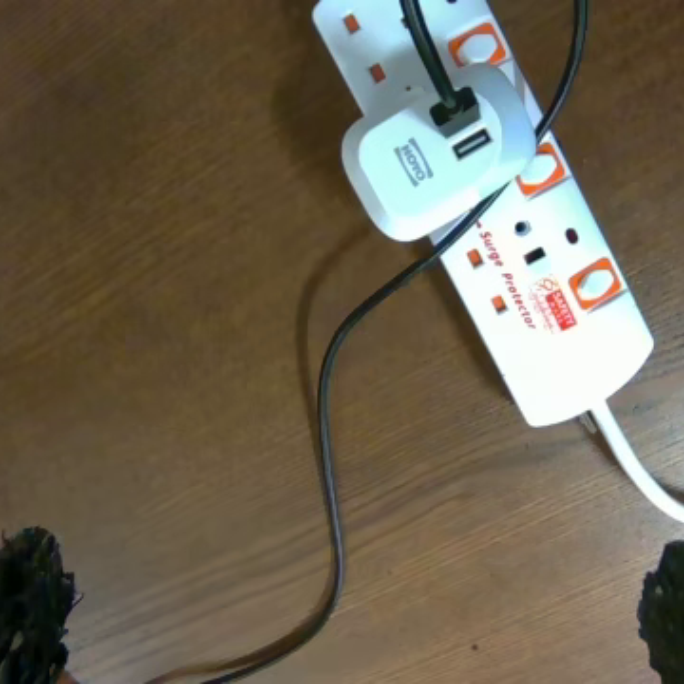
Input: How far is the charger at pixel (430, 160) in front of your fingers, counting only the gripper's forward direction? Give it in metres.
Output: 0.161 metres.
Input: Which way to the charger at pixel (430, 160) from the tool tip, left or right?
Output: Right.
